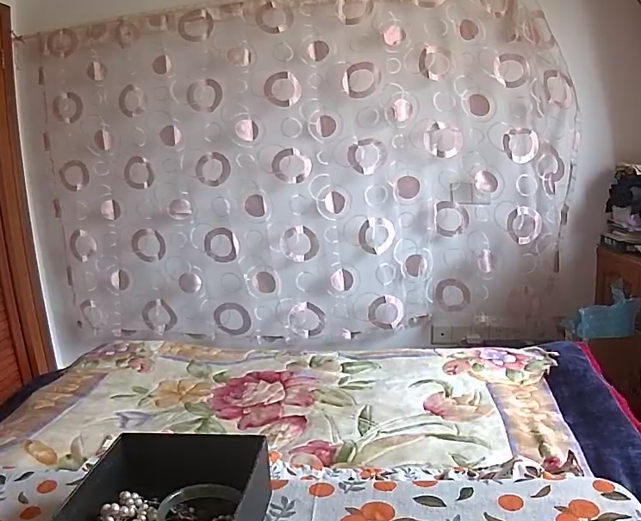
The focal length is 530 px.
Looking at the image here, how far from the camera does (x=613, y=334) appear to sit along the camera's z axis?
67.40 inches

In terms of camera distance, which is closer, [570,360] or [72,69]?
[570,360]

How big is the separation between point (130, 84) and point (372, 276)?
1.332m

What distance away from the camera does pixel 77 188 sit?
7.306ft

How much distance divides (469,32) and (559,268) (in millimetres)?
1047

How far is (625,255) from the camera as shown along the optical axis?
6.213ft

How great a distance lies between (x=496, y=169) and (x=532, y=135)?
0.220 metres

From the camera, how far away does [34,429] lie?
969 millimetres

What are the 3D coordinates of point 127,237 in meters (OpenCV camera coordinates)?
(-0.839, -0.125, 2.252)

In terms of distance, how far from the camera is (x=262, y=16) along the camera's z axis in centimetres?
208.1

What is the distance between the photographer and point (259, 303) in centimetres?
226.4

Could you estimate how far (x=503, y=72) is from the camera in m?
2.037

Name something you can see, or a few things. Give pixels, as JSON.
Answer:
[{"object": "green bangle", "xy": [196, 495]}, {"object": "white pearl string", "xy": [129, 509]}]

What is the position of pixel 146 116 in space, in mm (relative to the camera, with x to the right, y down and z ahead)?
(-719, -654, 2164)

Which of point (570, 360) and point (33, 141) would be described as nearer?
point (570, 360)

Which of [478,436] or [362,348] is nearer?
[478,436]

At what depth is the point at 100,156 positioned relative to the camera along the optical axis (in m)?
2.199

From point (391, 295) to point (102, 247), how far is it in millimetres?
1286
